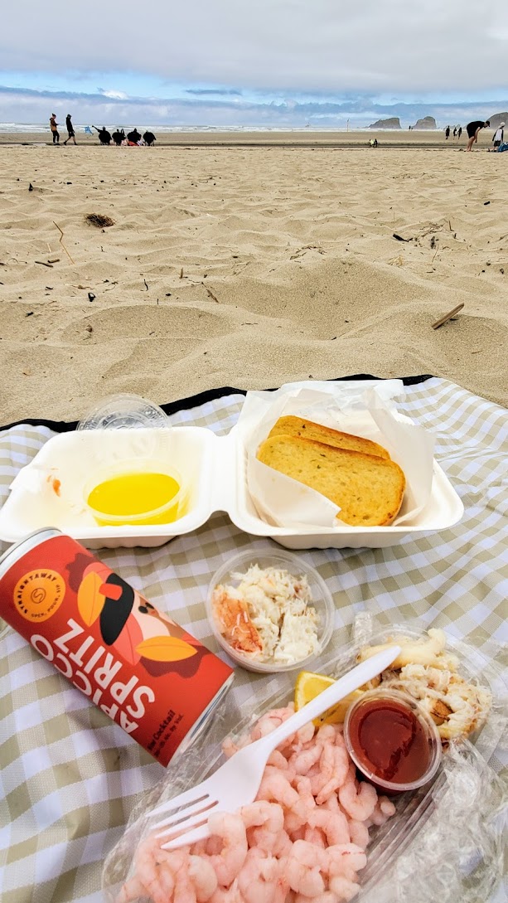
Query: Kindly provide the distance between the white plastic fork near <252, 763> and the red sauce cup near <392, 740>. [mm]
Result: It's about 71 millimeters.
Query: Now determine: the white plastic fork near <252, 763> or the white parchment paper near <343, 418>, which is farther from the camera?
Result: My answer is the white parchment paper.
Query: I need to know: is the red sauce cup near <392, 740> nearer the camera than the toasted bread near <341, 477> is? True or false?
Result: True.
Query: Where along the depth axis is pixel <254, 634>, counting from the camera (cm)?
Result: Maybe 35.8 centimeters.
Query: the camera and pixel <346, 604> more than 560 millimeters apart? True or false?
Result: False.
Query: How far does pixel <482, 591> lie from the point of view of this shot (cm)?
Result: Looks like 41.5 centimeters.
